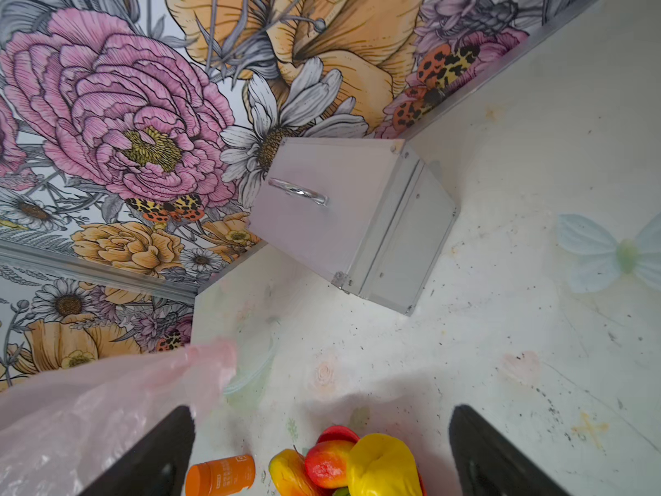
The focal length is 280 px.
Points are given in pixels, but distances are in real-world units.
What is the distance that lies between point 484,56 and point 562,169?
8.80 inches

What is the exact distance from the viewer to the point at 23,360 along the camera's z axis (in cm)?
59.7

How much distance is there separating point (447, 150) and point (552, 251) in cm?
20.2

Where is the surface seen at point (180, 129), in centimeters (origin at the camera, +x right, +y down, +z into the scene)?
(-25.8, -18.8, 47.6)

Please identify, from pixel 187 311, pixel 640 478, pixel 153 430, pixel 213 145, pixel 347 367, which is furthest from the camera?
pixel 187 311

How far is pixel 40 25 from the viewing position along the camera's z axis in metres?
0.346

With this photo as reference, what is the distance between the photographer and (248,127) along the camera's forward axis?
48.7 centimetres

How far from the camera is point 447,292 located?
374 millimetres

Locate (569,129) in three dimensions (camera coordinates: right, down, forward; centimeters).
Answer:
(28.0, -13.0, 34.4)

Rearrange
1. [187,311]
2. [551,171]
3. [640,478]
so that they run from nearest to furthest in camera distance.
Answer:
[640,478] → [551,171] → [187,311]

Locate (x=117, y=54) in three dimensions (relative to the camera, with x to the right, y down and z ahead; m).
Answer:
(-0.289, -0.244, 0.380)

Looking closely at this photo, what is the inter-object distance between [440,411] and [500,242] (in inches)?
8.19

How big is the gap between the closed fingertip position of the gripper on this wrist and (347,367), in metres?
0.370

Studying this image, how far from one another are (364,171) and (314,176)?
0.085 meters

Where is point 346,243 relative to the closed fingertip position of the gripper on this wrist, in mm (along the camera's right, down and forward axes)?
(20, -59, 208)

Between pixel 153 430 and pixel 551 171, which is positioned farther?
pixel 551 171

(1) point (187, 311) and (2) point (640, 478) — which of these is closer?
(2) point (640, 478)

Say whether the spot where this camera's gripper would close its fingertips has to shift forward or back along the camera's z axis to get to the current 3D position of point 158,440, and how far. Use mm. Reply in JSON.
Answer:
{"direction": "back", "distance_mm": 20}

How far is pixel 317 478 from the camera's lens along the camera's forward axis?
1.076ft

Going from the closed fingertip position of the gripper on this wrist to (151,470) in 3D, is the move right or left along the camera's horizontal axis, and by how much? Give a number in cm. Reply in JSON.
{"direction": "left", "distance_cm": 4.1}

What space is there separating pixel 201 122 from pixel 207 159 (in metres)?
0.075

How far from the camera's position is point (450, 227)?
0.393 metres

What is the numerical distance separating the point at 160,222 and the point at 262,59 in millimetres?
444

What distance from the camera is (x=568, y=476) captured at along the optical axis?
0.250m

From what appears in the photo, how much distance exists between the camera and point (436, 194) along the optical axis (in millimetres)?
347

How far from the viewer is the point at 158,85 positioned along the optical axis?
417 millimetres

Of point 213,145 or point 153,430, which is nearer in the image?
point 153,430
